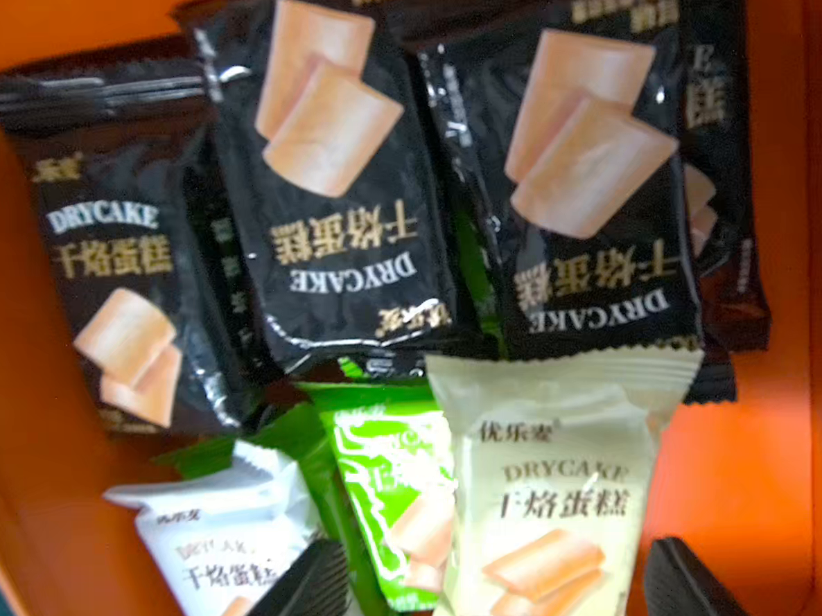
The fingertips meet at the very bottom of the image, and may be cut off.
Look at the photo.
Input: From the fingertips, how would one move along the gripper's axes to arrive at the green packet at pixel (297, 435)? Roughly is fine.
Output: 5 cm left, then 0 cm up, then 4 cm forward.
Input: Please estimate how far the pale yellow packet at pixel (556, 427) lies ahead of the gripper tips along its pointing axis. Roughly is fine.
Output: Around 1 cm.
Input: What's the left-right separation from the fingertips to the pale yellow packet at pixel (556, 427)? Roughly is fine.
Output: 1 cm right.
